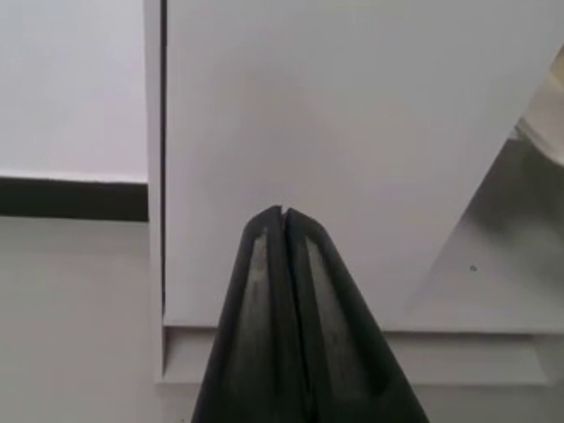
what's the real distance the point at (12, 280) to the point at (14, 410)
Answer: 0.192 meters
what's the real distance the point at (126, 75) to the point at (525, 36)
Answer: 0.477 meters
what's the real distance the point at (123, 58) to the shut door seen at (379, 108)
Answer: 0.393 meters
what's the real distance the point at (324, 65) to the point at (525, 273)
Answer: 0.476 meters
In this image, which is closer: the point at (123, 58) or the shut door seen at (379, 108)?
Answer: The shut door seen at (379, 108)
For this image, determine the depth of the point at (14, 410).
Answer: 0.638 meters
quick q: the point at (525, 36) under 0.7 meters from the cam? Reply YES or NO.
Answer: YES
